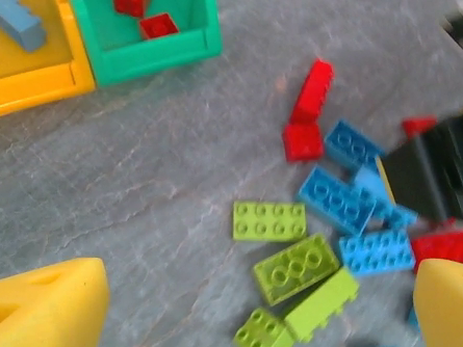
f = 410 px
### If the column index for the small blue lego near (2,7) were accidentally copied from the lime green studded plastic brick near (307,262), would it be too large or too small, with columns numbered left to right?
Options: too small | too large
too large

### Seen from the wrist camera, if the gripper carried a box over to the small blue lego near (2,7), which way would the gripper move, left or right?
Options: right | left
left

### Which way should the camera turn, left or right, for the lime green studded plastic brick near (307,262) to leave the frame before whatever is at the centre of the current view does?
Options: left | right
left

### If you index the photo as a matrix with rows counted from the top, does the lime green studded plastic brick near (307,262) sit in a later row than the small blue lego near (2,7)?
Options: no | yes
yes

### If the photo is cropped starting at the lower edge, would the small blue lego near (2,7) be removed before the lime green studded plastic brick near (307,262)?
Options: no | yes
no

